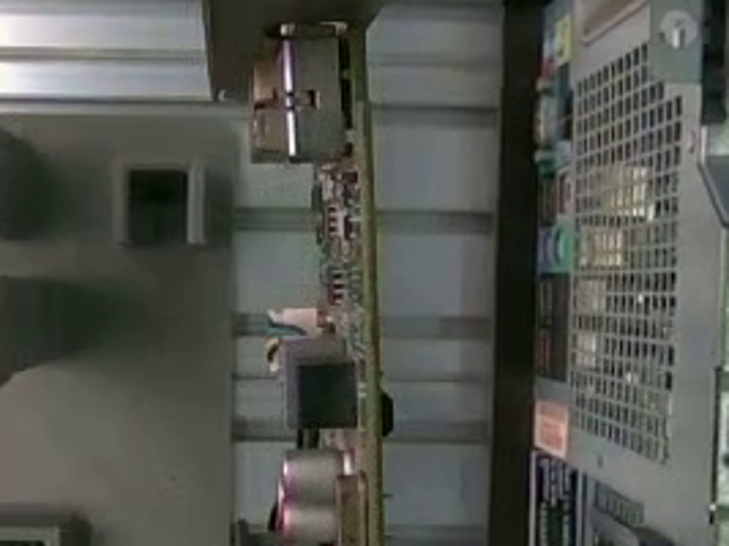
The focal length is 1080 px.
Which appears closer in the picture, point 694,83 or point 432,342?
point 694,83

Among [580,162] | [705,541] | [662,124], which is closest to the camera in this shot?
[705,541]

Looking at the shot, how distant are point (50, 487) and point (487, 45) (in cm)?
23.3

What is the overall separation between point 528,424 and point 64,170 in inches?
7.66

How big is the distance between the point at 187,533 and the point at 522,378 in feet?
0.449

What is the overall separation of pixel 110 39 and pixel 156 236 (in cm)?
8.1

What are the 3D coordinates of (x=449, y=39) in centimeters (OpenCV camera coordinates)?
(3.1, -8.7, 41.2)

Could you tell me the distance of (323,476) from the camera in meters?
0.142

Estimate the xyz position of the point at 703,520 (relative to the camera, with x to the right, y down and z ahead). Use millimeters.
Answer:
(77, 57, 253)

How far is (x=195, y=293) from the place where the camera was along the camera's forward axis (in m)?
0.397

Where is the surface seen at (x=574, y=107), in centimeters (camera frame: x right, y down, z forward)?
(6.7, -5.3, 36.1)

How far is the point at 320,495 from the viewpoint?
0.464 feet

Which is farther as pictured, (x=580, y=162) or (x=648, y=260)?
(x=580, y=162)

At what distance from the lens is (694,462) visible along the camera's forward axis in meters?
0.259

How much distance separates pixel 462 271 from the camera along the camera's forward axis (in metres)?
0.412

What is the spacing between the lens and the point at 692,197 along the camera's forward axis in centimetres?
26.6

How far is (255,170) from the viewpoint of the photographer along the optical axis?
405 mm

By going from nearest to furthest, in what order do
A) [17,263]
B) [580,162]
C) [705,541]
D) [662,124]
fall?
[705,541], [662,124], [580,162], [17,263]

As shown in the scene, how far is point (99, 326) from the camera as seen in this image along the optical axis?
393mm

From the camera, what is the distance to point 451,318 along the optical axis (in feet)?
1.348

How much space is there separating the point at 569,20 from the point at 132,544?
0.242m

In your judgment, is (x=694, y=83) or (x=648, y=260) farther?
(x=648, y=260)

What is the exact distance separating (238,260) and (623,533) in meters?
0.168
